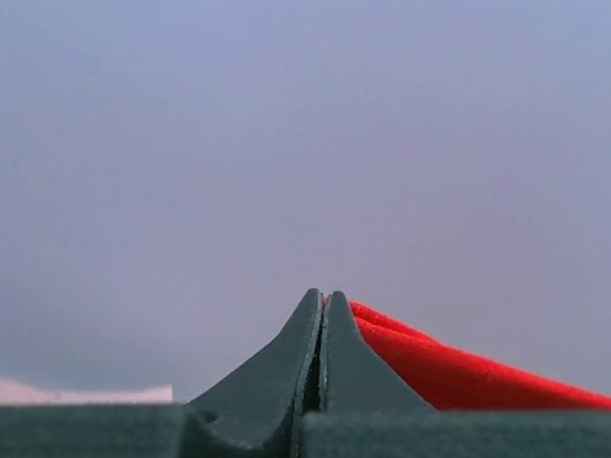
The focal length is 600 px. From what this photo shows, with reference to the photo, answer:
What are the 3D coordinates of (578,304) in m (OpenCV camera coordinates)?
(0.360, 0.100, 0.763)

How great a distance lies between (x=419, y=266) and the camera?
0.732 m

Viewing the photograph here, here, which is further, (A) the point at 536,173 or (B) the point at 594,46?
(A) the point at 536,173

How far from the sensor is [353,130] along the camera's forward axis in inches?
25.54

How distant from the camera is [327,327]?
0.117m

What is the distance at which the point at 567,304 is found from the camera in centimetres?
76.3

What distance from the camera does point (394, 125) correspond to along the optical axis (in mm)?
646

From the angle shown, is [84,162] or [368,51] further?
[84,162]

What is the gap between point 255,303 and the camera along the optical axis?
753 mm

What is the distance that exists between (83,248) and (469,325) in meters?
0.490

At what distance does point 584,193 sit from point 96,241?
57.5 cm

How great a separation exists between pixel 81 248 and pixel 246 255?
0.190 meters

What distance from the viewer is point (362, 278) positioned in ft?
2.425

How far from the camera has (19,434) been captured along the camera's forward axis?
3.4 centimetres

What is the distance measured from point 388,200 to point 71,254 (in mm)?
375

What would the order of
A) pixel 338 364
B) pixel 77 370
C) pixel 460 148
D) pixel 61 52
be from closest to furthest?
pixel 338 364 → pixel 61 52 → pixel 460 148 → pixel 77 370

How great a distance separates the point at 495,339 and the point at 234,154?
424 millimetres

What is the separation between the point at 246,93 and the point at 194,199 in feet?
0.448

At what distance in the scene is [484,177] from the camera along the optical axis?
2.219ft

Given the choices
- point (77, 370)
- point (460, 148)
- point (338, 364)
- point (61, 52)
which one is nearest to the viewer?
point (338, 364)

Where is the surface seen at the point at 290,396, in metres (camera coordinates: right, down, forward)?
(-0.002, 0.023, 0.084)

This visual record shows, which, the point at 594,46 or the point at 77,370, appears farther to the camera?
the point at 77,370

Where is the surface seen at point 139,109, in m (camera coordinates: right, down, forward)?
(-0.171, -0.125, 0.635)
